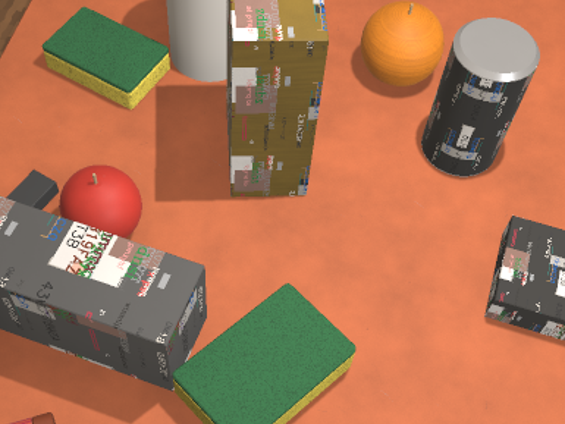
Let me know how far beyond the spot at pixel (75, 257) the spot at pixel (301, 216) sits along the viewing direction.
~12.6 centimeters

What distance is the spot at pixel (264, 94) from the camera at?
~58.5 centimeters

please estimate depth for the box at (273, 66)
~56.4 centimeters

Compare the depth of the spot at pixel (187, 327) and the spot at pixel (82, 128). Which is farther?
The spot at pixel (82, 128)

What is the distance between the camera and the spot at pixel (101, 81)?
~72.2 centimeters

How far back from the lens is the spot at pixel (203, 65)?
~73.9 centimeters

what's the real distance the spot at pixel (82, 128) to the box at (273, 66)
~22.8 centimeters

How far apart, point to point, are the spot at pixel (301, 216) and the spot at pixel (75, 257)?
~20.4 centimeters

